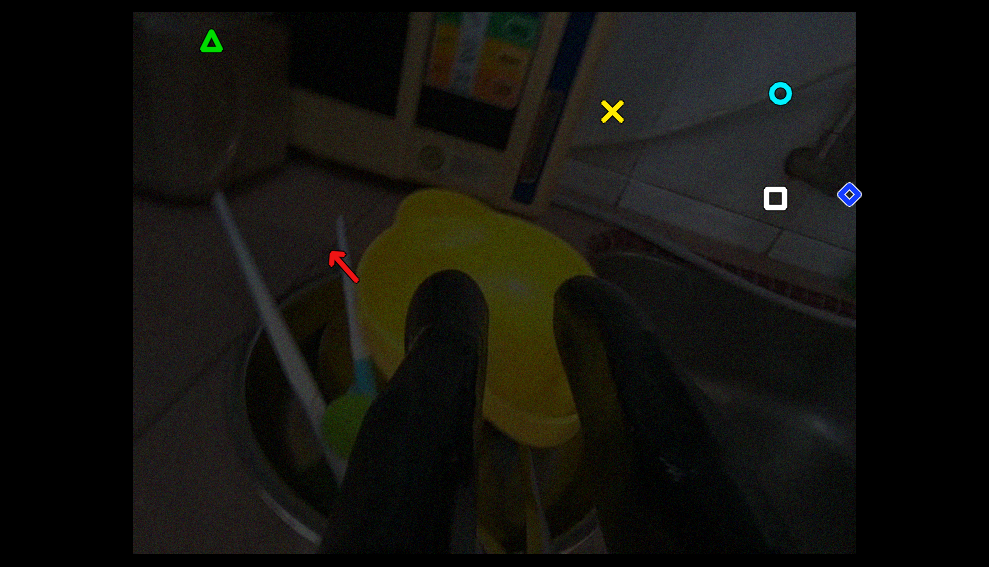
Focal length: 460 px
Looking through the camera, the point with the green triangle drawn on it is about 23.1cm away.
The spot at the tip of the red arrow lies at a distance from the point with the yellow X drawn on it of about 33.2cm.
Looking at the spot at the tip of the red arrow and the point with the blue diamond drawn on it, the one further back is the point with the blue diamond drawn on it.
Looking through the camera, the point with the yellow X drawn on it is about 46.6cm away.
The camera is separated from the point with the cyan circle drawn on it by 43.5cm.
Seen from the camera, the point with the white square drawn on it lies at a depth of 50.0cm.
